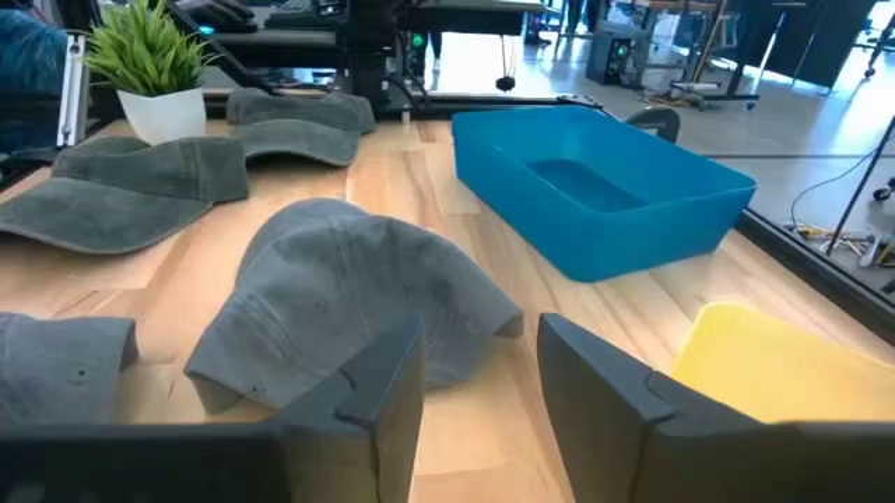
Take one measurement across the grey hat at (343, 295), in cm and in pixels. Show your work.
True span ≈ 15.1 cm
Edge pixels: (216, 314), (486, 276)
Apparent span = √((486 - 216)² + (314 - 276)²) = 273 px
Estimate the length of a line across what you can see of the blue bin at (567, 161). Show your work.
True span ≈ 27.2 cm
Edge pixels: (454, 138), (711, 249)
Apparent span = √((711 - 454)² + (249 - 138)²) = 280 px
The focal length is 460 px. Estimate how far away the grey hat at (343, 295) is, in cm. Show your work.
Depth = focal length · true span / apparent span = 460 · 15.1 / 273 = 25.4 cm
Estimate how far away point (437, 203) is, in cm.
46.8
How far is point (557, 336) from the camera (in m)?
0.093
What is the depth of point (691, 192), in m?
0.441
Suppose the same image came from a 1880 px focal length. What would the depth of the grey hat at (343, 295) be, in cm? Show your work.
Depth = focal length · true span / apparent span = 1880 · 15.1 / 273 = 104.0 cm
